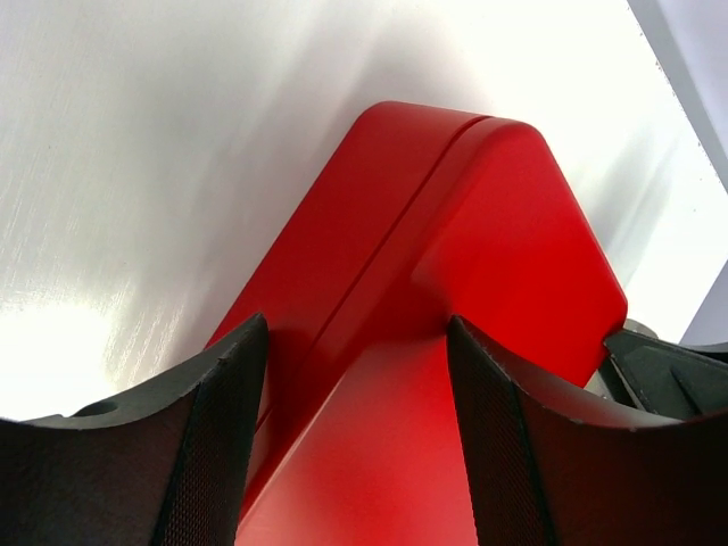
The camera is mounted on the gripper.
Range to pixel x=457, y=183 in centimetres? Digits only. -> 13.2
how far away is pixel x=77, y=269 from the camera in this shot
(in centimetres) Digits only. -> 13.6
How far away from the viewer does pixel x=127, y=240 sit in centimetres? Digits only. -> 14.1
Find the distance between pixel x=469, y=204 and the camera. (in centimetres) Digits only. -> 13.4
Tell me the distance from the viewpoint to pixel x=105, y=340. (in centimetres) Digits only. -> 14.9
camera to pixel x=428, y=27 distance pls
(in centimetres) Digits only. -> 17.6
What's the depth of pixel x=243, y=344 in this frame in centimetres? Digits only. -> 12.1
